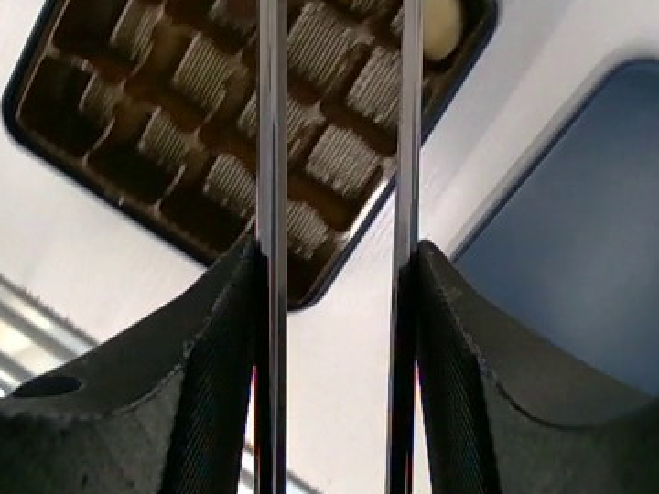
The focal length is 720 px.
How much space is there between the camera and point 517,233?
367 millimetres

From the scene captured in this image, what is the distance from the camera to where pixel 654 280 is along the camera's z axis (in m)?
0.361

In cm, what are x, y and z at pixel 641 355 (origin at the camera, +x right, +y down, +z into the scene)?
(16.2, 5.6, 37.3)

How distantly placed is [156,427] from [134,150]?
1.101 ft

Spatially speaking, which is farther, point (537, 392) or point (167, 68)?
point (167, 68)

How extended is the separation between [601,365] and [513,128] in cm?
13.3

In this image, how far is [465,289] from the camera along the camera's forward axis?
114 mm

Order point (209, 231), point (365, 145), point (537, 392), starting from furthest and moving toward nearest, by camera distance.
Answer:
point (209, 231)
point (365, 145)
point (537, 392)

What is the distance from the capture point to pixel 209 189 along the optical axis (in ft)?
1.245

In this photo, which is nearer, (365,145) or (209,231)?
(365,145)

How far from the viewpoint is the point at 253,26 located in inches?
13.75

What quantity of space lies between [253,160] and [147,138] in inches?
2.54

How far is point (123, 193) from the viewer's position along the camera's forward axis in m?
0.347

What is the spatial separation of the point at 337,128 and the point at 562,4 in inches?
4.91

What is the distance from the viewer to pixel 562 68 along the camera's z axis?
340 millimetres

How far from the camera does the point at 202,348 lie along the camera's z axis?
0.296 feet

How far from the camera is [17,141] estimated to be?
347mm

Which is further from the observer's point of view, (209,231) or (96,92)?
(96,92)

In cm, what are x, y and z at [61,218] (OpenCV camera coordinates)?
(-15.5, -1.7, 41.8)

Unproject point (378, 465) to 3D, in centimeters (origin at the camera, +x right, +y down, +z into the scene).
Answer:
(2.8, 12.4, 42.3)

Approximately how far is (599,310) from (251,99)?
0.208m

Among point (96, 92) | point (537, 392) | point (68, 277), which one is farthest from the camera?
point (68, 277)

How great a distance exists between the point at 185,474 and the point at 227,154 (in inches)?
11.03
